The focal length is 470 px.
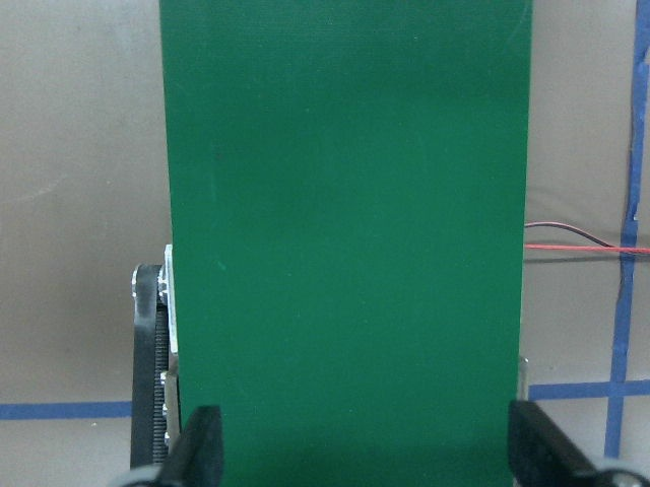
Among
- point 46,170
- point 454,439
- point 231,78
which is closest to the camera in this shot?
point 231,78

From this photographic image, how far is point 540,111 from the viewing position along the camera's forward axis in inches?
10.53

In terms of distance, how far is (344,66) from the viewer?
18.7cm

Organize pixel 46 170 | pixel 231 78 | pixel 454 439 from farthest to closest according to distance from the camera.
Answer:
1. pixel 46 170
2. pixel 454 439
3. pixel 231 78

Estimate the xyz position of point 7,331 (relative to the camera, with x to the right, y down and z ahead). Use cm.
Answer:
(-18.4, 5.2, 26.6)

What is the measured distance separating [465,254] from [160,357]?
0.14 m

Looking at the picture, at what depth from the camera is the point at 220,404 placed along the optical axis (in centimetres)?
20.3

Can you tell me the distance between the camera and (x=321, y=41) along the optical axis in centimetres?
18.6

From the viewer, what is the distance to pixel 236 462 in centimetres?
20.7

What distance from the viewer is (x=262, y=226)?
7.62 inches

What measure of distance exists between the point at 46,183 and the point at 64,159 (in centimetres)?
1.7

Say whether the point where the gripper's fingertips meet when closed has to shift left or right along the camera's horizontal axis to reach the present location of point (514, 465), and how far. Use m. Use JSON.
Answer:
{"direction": "right", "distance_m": 0.045}

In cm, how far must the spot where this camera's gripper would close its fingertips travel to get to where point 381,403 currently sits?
5.0

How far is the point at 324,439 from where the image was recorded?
207mm

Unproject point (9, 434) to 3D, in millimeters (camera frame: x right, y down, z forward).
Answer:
(-189, 114, 273)

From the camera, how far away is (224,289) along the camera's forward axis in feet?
0.64

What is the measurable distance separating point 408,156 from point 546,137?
0.12m

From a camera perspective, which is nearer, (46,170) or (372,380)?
(372,380)

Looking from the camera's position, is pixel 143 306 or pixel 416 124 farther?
pixel 143 306

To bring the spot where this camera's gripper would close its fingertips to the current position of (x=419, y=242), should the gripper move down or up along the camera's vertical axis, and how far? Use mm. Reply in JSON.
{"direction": "up", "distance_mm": 59}

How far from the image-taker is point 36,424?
10.77 inches

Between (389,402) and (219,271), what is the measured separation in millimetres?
93

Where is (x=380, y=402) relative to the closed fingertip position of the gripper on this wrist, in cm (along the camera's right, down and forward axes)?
(1.1, 1.1, 4.7)

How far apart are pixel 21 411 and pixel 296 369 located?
0.18 m

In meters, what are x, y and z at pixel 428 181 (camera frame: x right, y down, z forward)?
(0.040, -0.025, 0.194)

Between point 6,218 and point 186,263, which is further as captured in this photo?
point 6,218

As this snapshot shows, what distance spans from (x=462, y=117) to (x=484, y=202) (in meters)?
0.04
